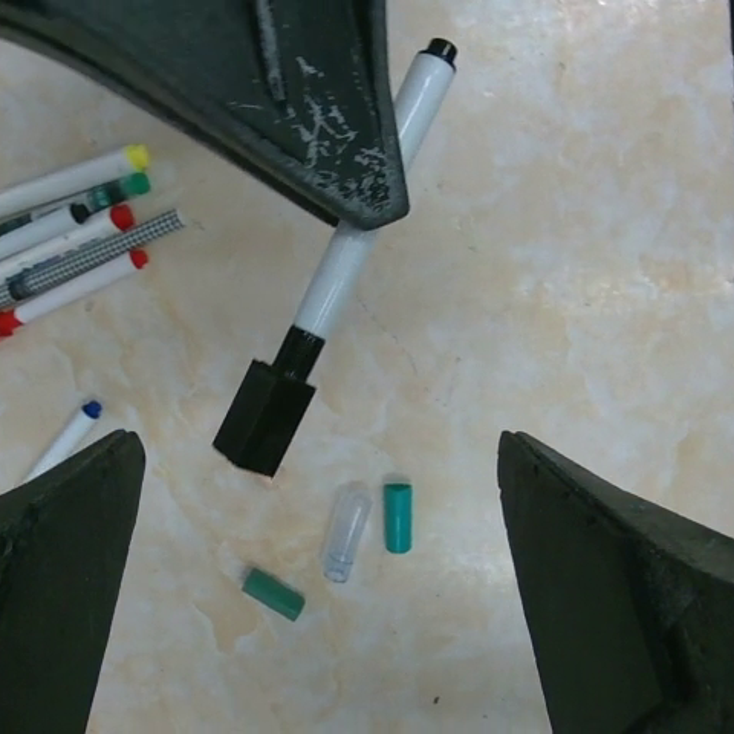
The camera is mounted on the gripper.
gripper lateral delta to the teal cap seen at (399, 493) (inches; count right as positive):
1.4
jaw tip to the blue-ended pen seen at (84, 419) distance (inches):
8.1
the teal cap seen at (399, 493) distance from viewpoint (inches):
11.7
